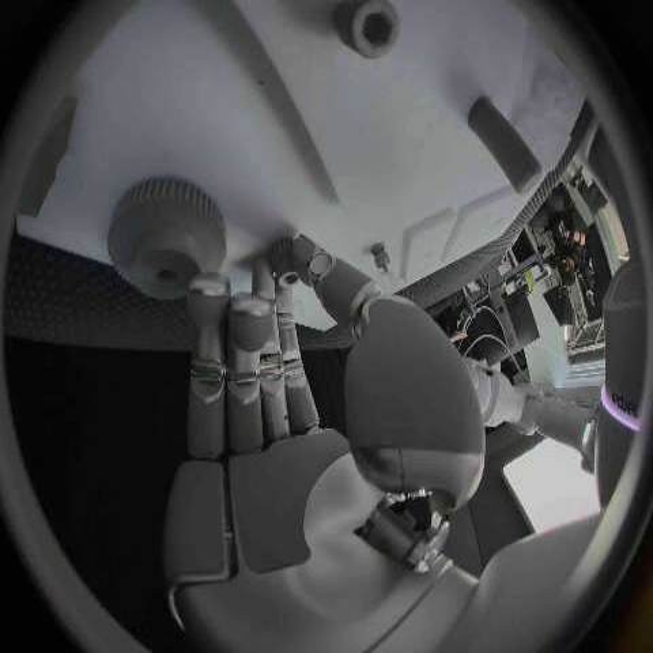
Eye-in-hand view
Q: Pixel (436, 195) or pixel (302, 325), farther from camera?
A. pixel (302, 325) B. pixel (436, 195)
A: A. pixel (302, 325)
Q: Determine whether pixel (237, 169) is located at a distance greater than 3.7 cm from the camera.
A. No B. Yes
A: B. Yes
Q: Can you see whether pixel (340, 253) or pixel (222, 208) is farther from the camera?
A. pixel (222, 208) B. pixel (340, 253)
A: B. pixel (340, 253)
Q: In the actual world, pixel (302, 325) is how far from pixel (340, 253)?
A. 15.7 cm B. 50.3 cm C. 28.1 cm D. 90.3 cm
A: A. 15.7 cm
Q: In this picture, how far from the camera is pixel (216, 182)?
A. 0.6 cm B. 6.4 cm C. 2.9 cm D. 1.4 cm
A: B. 6.4 cm
